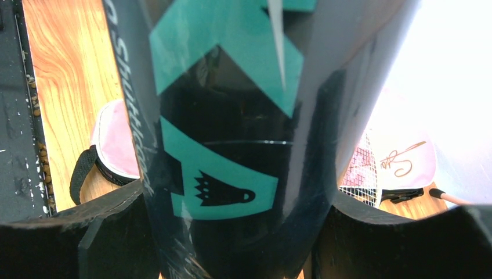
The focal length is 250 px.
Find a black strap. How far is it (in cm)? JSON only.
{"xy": [87, 158], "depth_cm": 25.3}
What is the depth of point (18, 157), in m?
0.243
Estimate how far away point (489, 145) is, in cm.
51.6
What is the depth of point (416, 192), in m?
0.499
